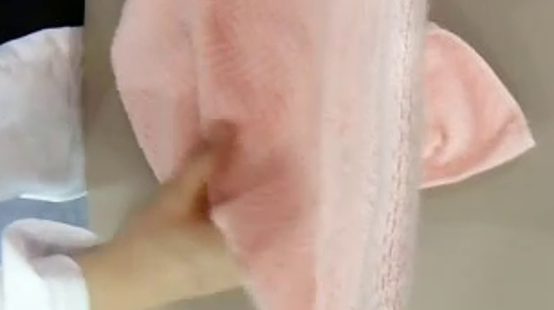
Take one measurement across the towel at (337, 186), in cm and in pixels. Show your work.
Actual size ≈ 23.6 cm
Opposite edges: (217, 224), (526, 129)
Apparent size = √((526 - 217)² + (224 - 129)²) = 323 px
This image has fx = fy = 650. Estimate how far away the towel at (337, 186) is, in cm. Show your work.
Depth = focal length × actual size / apparent size = 650 × 23.6 / 323 = 47.5 cm
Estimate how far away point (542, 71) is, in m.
0.46
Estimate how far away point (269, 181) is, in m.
0.48
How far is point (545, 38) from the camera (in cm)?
45.7
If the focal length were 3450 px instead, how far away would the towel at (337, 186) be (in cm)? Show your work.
Depth = focal length × actual size / apparent size = 3450 × 23.6 / 323 = 252.1 cm
